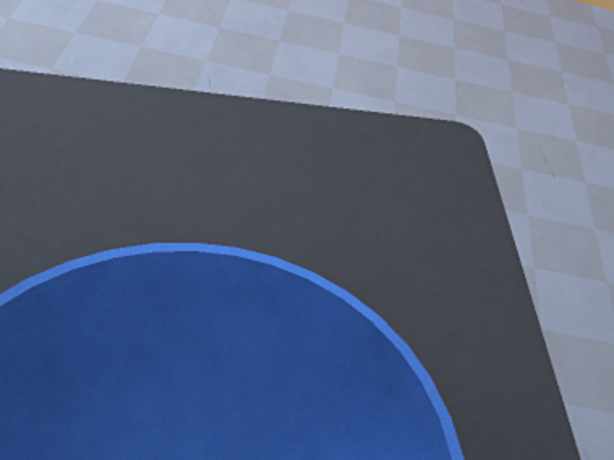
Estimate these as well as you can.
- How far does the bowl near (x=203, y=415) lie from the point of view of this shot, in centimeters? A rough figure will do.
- 22 centimeters.
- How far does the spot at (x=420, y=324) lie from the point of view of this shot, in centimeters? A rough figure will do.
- 26 centimeters.
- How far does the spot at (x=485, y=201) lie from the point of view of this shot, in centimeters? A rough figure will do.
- 31 centimeters.
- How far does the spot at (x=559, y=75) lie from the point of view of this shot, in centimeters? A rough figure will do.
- 39 centimeters.
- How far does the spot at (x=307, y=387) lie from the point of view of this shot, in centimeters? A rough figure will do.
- 21 centimeters.
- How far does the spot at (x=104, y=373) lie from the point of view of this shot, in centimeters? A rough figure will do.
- 21 centimeters.
